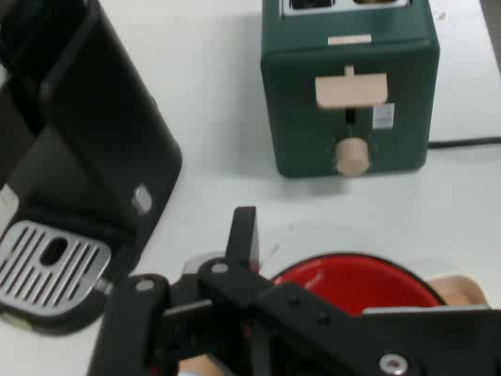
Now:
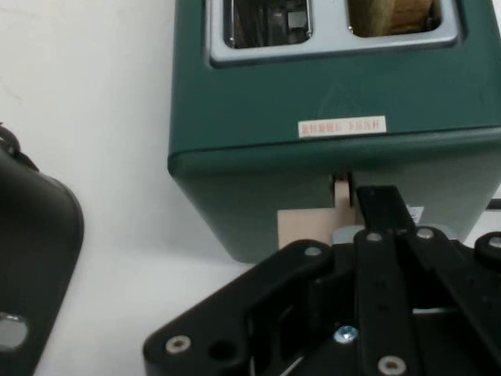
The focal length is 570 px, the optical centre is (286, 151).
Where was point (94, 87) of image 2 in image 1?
[190, 88]
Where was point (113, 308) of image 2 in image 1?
[204, 207]
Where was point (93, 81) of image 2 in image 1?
[189, 85]
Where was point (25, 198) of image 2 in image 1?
[162, 128]
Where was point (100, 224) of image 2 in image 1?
[195, 162]
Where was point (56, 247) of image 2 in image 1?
[172, 166]
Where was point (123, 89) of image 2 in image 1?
[209, 90]
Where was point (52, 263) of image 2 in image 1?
[170, 174]
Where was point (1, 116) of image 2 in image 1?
hidden
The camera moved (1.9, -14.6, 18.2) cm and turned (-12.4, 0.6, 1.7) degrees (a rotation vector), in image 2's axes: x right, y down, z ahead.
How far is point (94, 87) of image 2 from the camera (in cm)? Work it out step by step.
Same point in image 1: (190, 88)
Lens distortion: small
Corrected for the turn = (190, 88) rotated by (12.4, -0.6, -1.7) degrees = (175, -39)
Disparity in y = -39 − 87 = -126 px
Pixels from centre = -39 − 151 = -190 px
Depth = (focal length × move down − pixels from centre × move ahead) ÷ disparity = (570 × (-14.6) − (-190) × 18.2) ÷ (-126) = (-8322 − (-3458)) ÷ (-126) = -4864 ÷ (-126) = 38.6 cm
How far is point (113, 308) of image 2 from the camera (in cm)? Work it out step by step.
Same point in image 1: (204, 207)
Lens distortion: small
Corrected for the turn = (204, 207) rotated by (12.4, -0.6, -1.7) degrees = (198, 86)
Disparity in y = 86 − 308 = -222 px
Pixels from centre = 86 − 151 = -65 px
Depth = (focal length × move down − pixels from centre × move ahead) ÷ disparity = (570 × (-14.6) − (-65) × 18.2) ÷ (-222) = (-8322 − (-1183)) ÷ (-222) = -7139 ÷ (-222) = 32.2 cm
